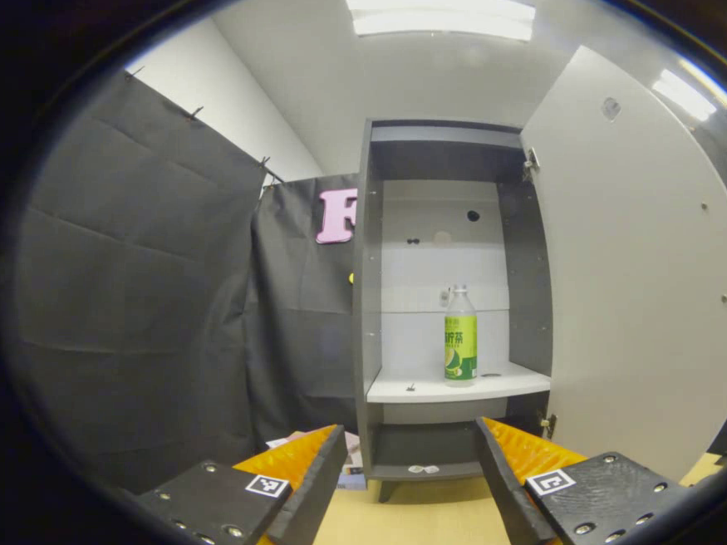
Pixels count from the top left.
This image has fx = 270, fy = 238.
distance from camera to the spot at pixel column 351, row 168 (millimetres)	3222
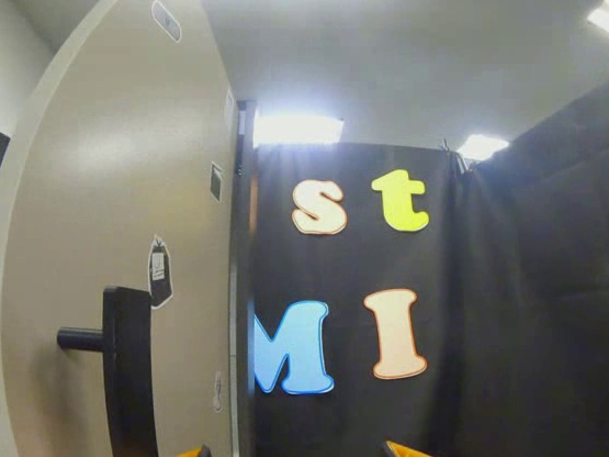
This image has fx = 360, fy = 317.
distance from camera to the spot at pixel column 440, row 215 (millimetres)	1176
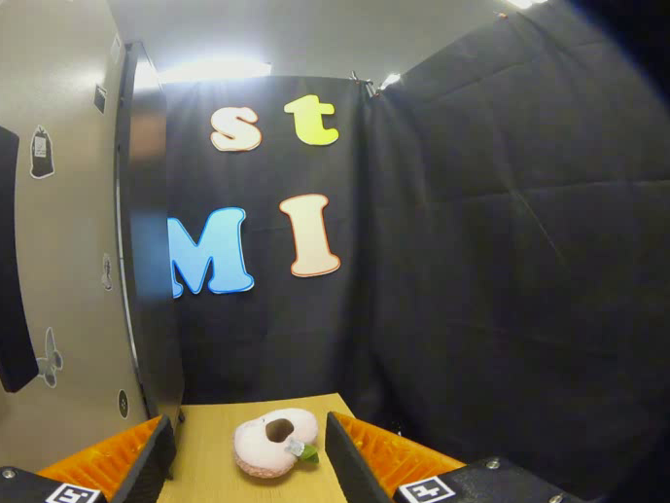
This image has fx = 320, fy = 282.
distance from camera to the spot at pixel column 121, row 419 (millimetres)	244
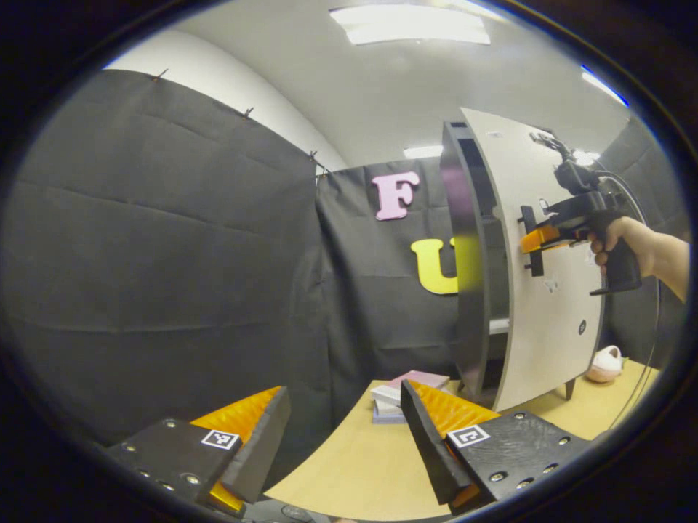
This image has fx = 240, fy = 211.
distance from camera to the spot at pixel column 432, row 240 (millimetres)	1115
